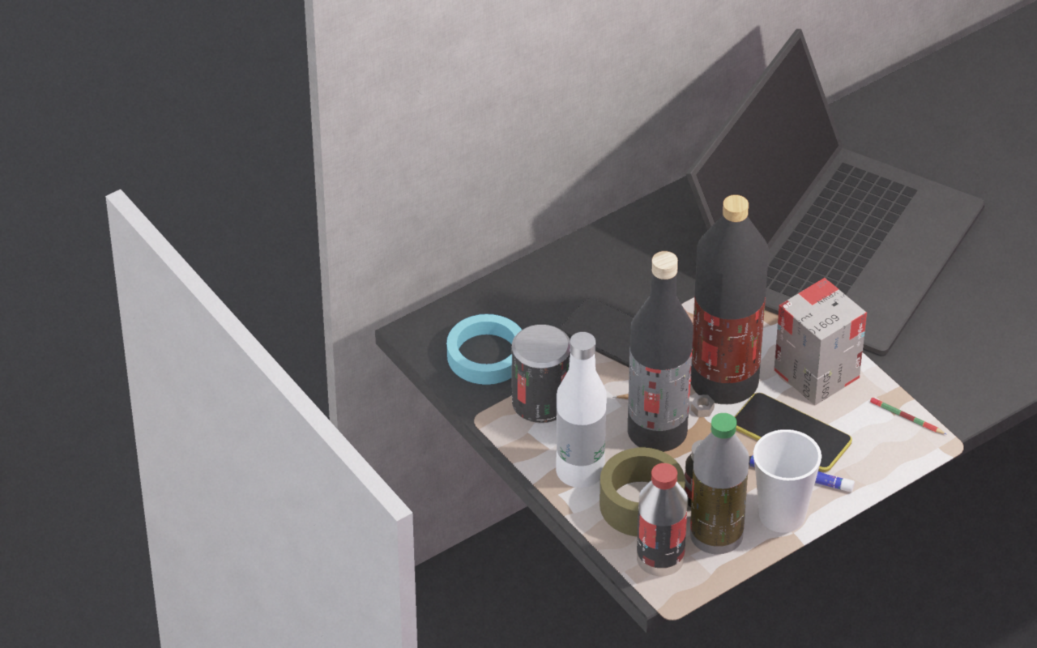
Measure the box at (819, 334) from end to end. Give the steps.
True span: about 15.9 cm
Edges: (813, 403), (825, 278)
Span in pixels = sqrt((825 - 813)^2 + (403 - 278)^2) = 126 px
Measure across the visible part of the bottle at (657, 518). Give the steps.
True span: about 5.6 cm
Edges: (638, 518), (685, 520)
Span in pixels = sqrt((685 - 638)^2 + (520 - 518)^2) = 47 px
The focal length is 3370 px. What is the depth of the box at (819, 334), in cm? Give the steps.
Distance from the camera = focal length * true span / span in pixels = 3370 * 15.9 / 126 = 425.3 cm
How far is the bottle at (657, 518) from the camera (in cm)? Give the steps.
Distance from the camera = focal length * true span / span in pixels = 3370 * 5.6 / 47 = 401.5 cm
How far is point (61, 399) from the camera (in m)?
5.147
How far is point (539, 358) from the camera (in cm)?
417.2
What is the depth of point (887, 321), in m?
4.351
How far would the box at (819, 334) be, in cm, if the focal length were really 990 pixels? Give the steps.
Distance from the camera = focal length * true span / span in pixels = 990 * 15.9 / 126 = 124.9 cm
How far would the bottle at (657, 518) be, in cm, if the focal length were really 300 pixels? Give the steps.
Distance from the camera = focal length * true span / span in pixels = 300 * 5.6 / 47 = 35.7 cm
